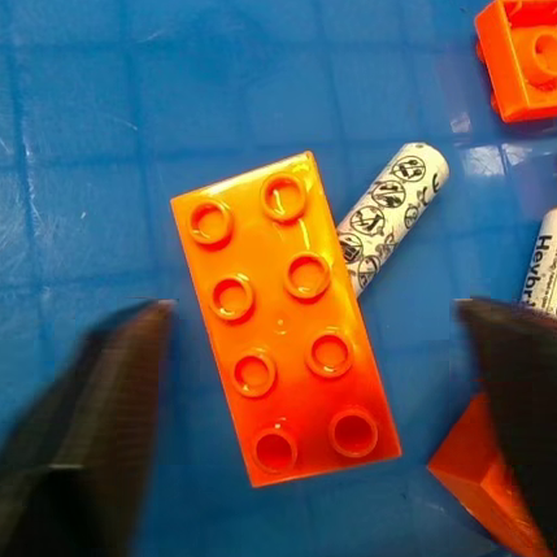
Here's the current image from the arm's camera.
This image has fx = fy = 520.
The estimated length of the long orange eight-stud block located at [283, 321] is 2.4 in.
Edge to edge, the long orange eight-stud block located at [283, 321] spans 1.2 in.
